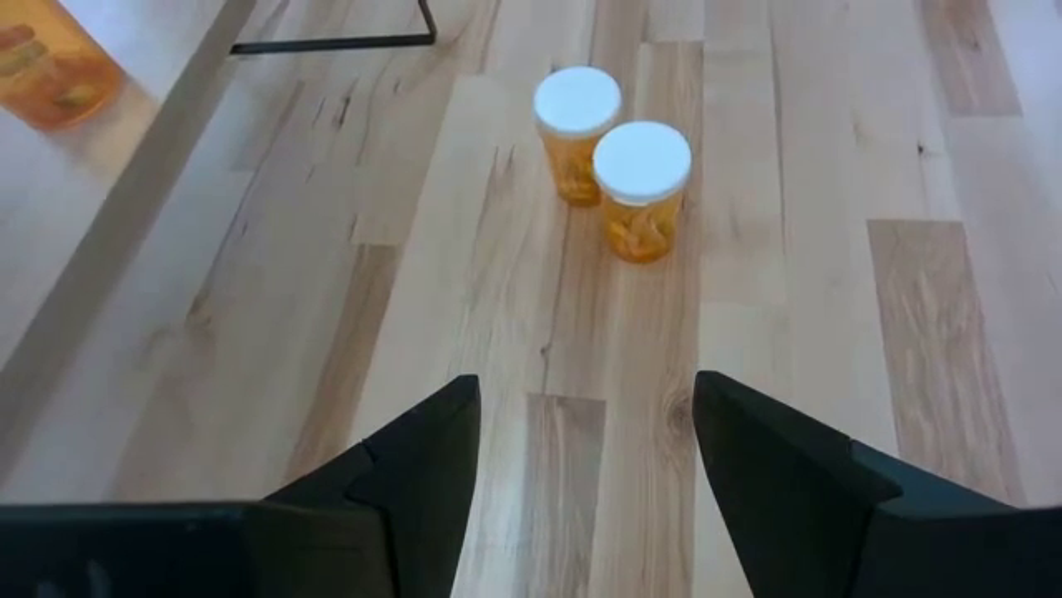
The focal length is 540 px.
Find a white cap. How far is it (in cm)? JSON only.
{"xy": [576, 93], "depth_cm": 27.6}
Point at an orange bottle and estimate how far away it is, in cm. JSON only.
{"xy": [60, 75], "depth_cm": 19.2}
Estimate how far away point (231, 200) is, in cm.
37.4
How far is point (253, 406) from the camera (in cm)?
29.8
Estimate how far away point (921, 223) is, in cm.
28.6
